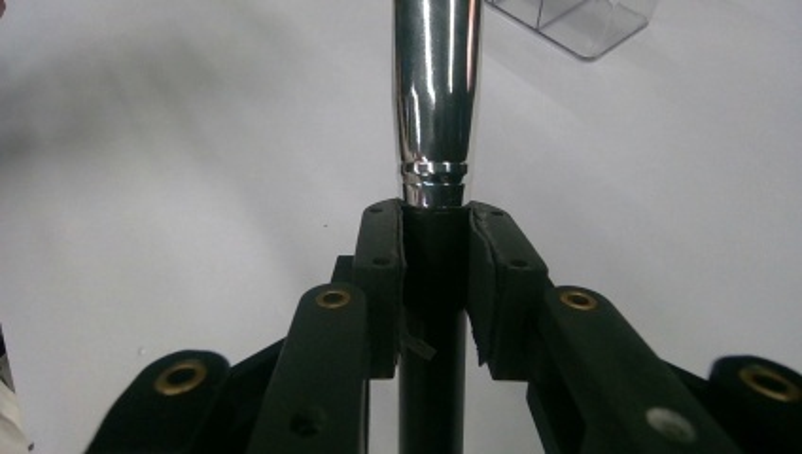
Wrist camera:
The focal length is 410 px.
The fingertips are 7.5 cm off the table.
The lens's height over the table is 17.6 cm.
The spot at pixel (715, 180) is 0.0 cm above the table.
